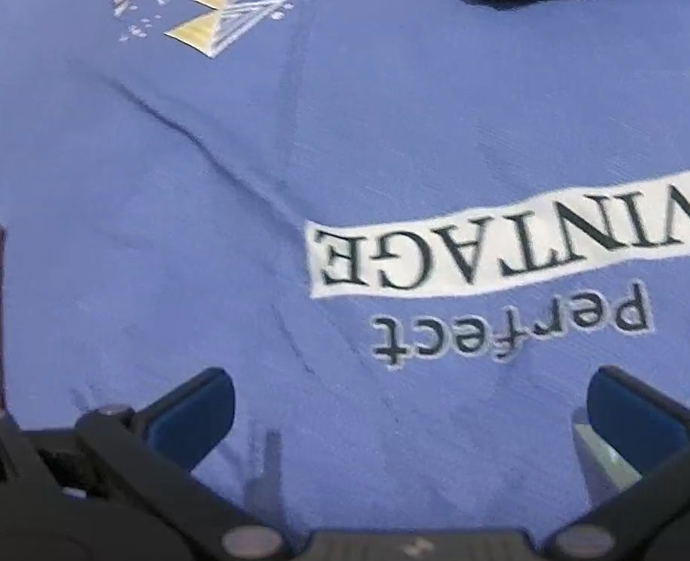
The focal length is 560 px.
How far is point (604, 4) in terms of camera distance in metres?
0.24

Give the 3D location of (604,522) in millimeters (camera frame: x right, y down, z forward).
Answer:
(32, 32, 62)

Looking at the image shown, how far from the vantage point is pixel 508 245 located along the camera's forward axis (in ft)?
0.67

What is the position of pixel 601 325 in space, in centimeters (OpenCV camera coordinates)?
(8.6, 1.6, 17.6)

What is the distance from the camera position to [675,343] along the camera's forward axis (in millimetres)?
162

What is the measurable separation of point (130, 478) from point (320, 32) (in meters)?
0.28

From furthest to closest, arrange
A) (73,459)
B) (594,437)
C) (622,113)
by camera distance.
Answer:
(622,113)
(594,437)
(73,459)

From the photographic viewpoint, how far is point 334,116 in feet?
0.86

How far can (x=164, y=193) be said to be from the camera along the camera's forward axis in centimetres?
27.4

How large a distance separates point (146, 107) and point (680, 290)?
295 millimetres

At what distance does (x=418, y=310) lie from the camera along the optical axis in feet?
0.67

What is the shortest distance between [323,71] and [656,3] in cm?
18.3

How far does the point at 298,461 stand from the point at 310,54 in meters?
0.21

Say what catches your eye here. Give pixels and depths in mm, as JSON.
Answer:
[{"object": "blue bedsheet", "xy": [405, 86], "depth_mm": 259}]

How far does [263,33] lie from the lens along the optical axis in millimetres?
314

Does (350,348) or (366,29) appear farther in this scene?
(366,29)

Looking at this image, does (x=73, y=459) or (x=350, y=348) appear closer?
(x=73, y=459)

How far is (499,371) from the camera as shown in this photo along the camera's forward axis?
182 mm
